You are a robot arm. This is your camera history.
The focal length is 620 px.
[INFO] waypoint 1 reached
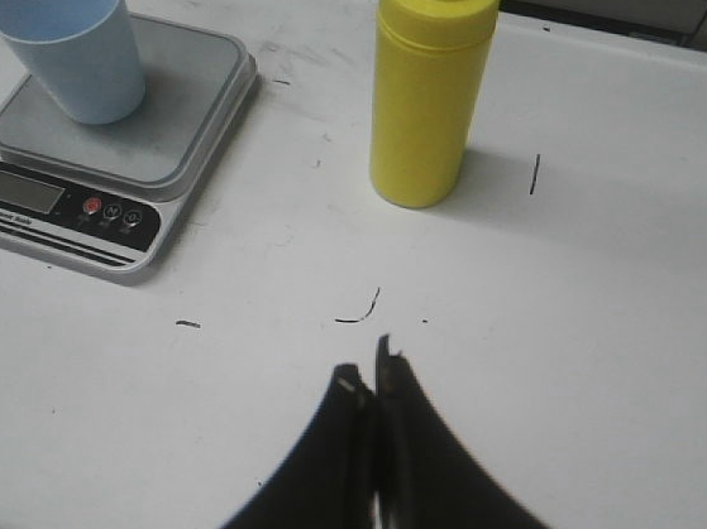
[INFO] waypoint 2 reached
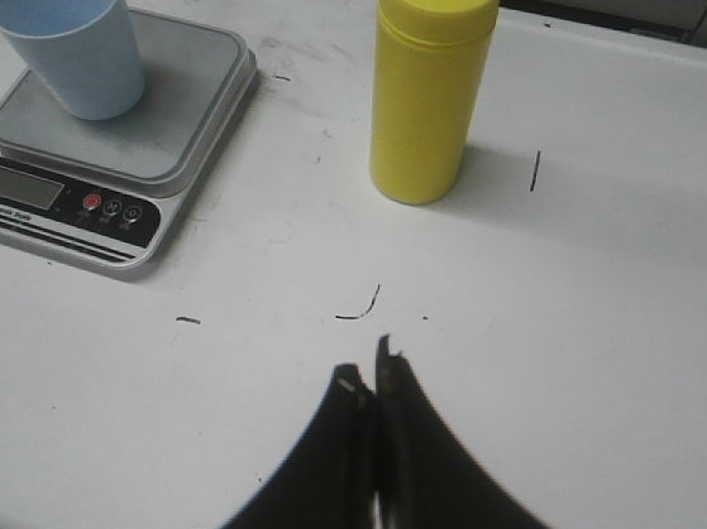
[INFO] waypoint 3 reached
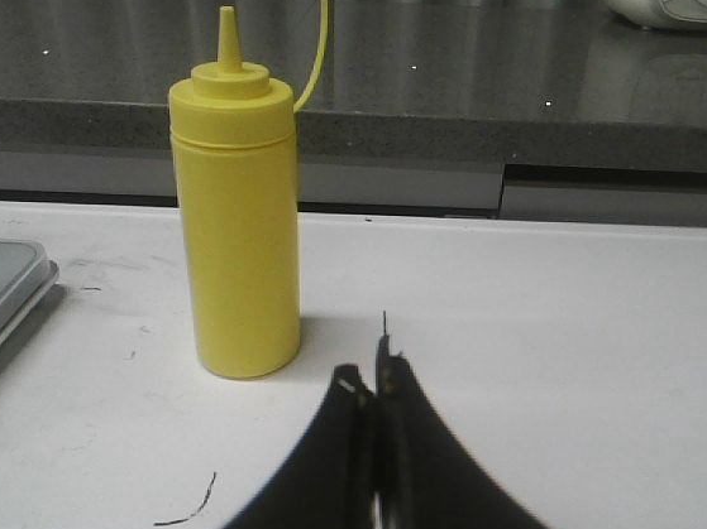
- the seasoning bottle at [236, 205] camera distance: 30.9 cm
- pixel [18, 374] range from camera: 37.0 cm
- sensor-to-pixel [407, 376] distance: 10.5 cm
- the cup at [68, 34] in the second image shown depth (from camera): 34.1 cm
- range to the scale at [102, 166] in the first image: 40.8 cm
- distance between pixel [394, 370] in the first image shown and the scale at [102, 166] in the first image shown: 35.2 cm
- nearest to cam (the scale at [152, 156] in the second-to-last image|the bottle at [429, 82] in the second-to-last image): the bottle
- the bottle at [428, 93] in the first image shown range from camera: 33.5 cm
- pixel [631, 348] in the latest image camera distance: 40.9 cm
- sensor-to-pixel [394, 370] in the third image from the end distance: 11.2 cm
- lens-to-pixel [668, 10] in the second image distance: 50.5 cm
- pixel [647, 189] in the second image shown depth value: 44.8 cm
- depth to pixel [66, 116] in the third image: 51.3 cm
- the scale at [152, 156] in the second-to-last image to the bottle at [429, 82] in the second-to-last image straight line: 19.2 cm
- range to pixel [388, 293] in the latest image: 45.8 cm
